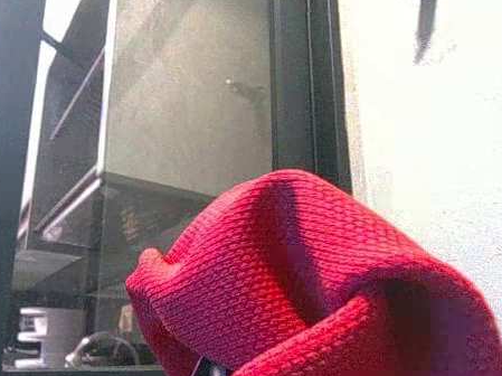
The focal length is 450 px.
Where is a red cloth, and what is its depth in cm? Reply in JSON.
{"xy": [346, 337], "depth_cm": 6.1}
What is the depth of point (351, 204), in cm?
6.9
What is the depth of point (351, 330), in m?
0.06
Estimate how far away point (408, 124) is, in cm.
60.2
